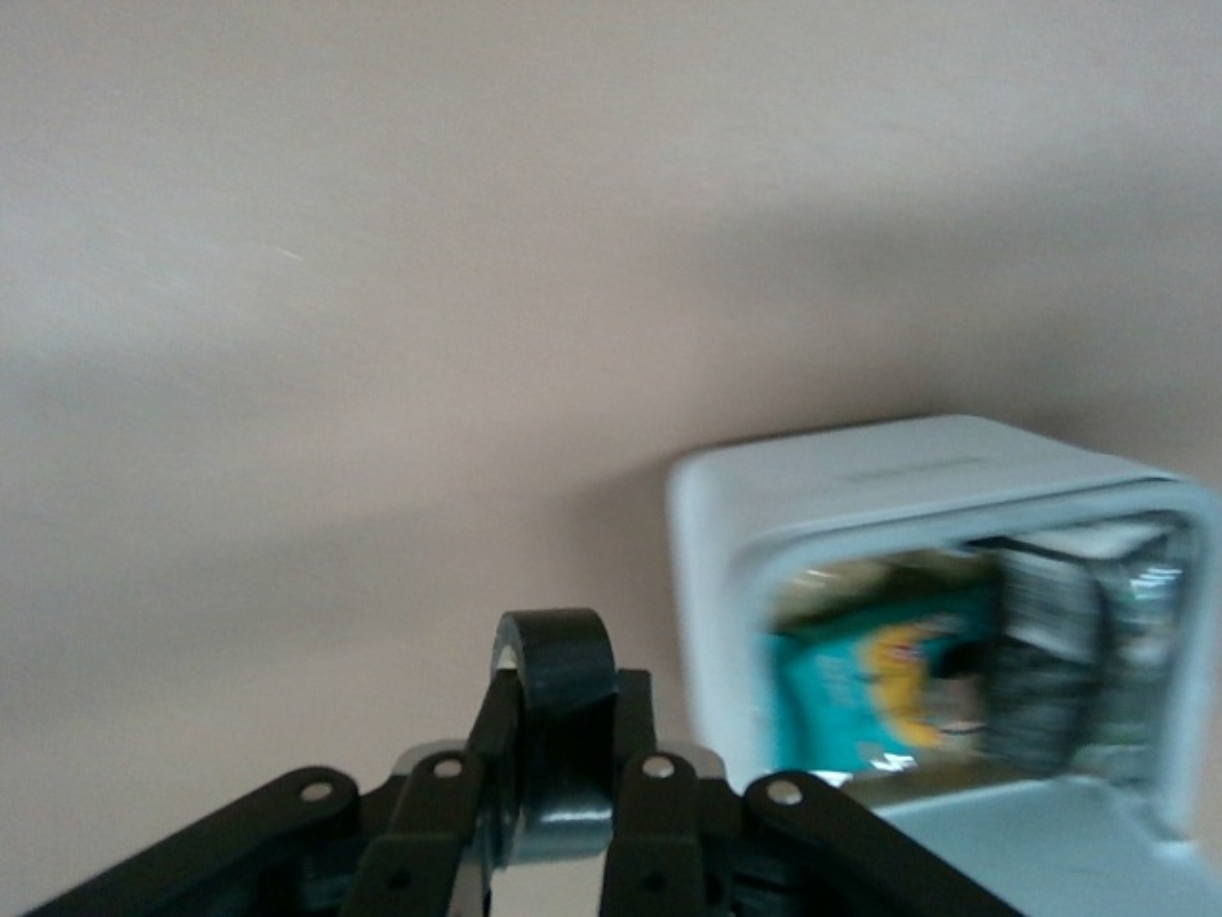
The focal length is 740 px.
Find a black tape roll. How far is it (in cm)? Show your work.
Location: (558, 650)
Endpoints: (550, 610), (566, 857)
Apparent size = √((566 − 550)² + (857 − 610)²) = 248 px
Real size ≈ 4.9 cm
Distance = focal length × real size / apparent size = 740 × 4.9 / 248 = 14.6 cm
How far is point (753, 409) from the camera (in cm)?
31.3
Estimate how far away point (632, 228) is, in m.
0.287
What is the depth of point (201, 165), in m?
0.265
